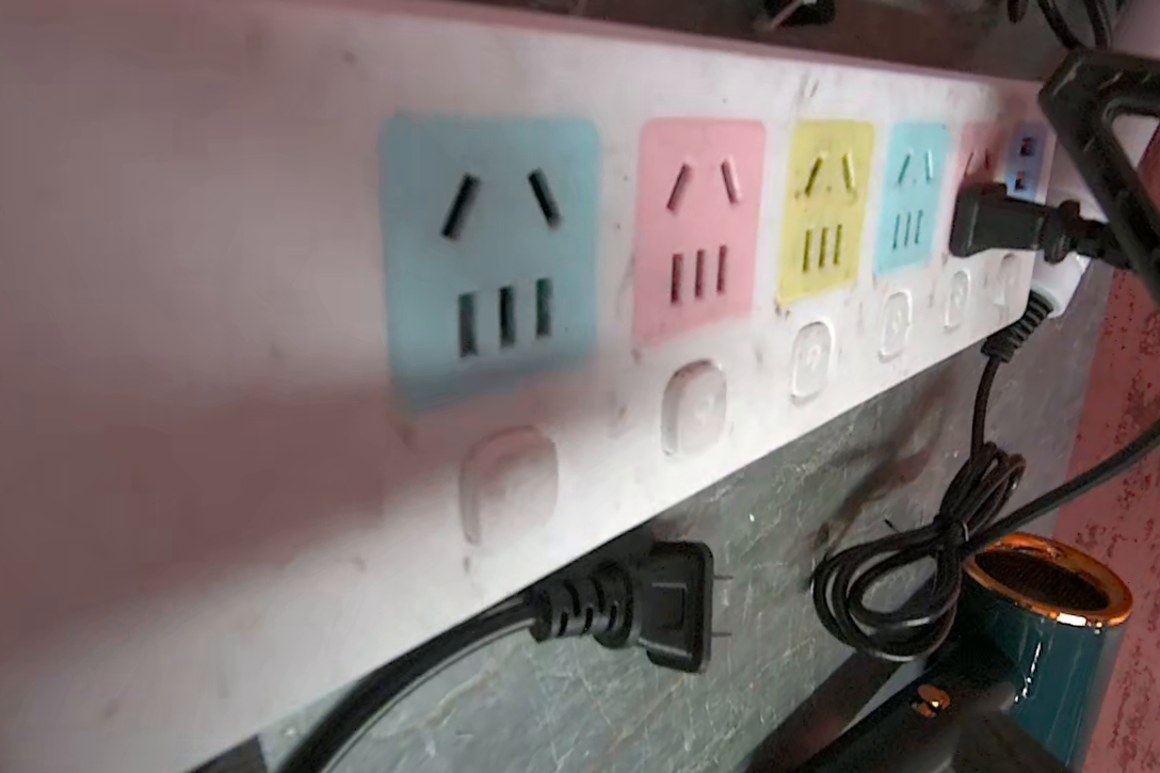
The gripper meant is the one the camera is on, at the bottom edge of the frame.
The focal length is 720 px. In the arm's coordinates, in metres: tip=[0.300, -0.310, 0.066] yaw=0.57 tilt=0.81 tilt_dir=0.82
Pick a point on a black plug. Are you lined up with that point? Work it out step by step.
Black plug: pixel (633, 599)
Going straight down, the gripper lands at: (400, 579)
Offset right in the image: about 0.048 m
Offset up in the image: about -0.021 m
Image right, in the arm's axes = (cos(yaw), sin(yaw)) = (cos(0.57), sin(0.57)) = (0.842, 0.540)
Image up, in the arm's axes = (-sin(yaw), cos(yaw)) = (-0.540, 0.842)
Move = offset right * image right + offset up * image up = 0.048 * (0.842, 0.540) + (-0.021) * (-0.540, 0.842) = (0.052, 0.008) m
Goal = tip + move = (0.300, -0.310) + (0.052, 0.008) = (0.352, -0.302) m
Distance to move = sqrt(0.052^2 + 0.008^2) = 0.053 m
Lined up (within 0.02 m)? 0.053 >= 0.02, so no
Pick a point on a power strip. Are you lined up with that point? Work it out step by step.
Power strip: pixel (313, 292)
Going straight down, the gripper lands at: (400, 579)
Offset right in the image: about -0.023 m
Offset up in the image: about 0.059 m
Image right, in the arm's axes = (cos(yaw), sin(yaw)) = (cos(0.57), sin(0.57)) = (0.842, 0.540)
Image up, in the arm's axes = (-sin(yaw), cos(yaw)) = (-0.540, 0.842)
Move = offset right * image right + offset up * image up = -0.023 * (0.842, 0.540) + 0.059 * (-0.540, 0.842) = (-0.051, 0.037) m
Goal = tip + move = (0.300, -0.310) + (-0.051, 0.037) = (0.249, -0.273) m
Distance to move = sqrt((-0.051)^2 + 0.037^2) = 0.063 m
Lined up (within 0.02 m)? 0.063 >= 0.02, so no
